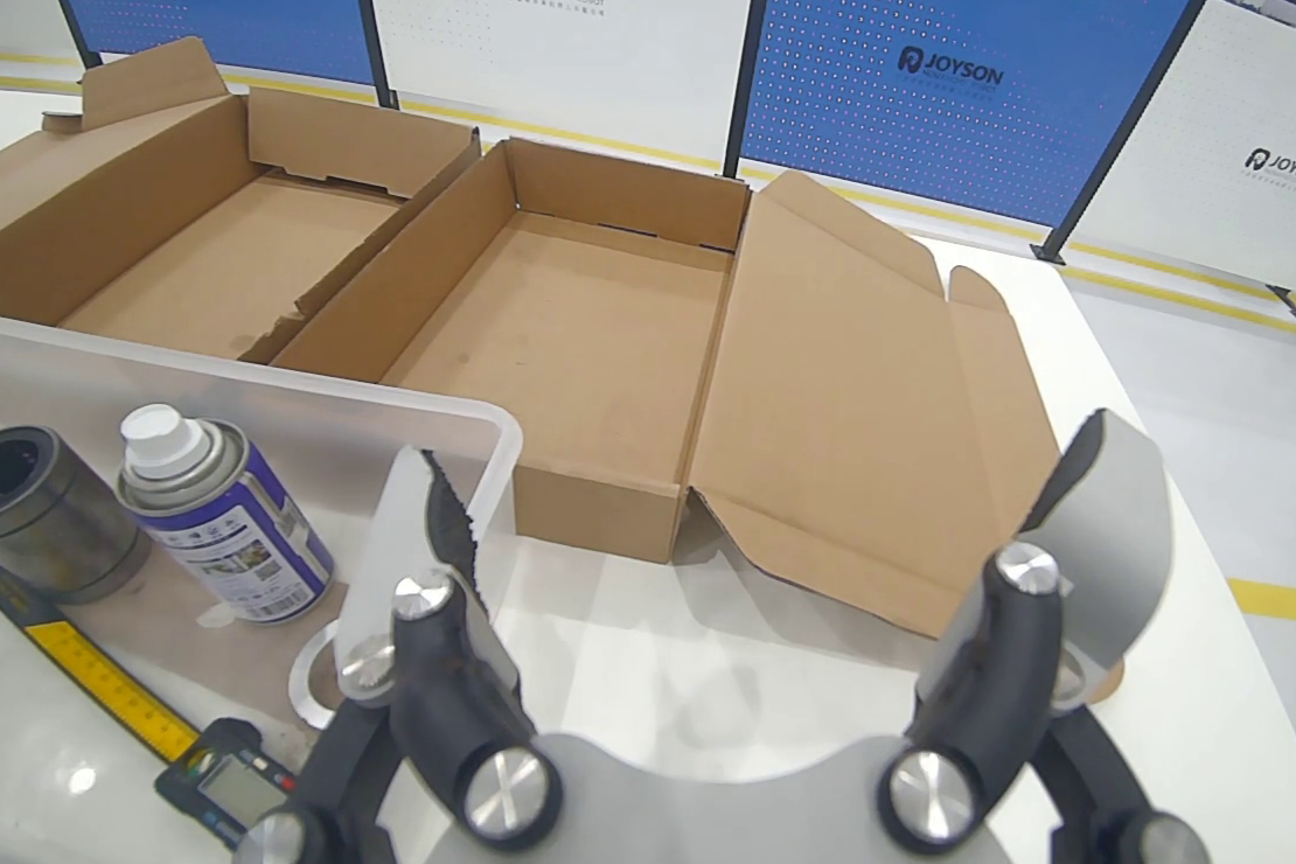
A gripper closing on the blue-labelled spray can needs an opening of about 2 inches.
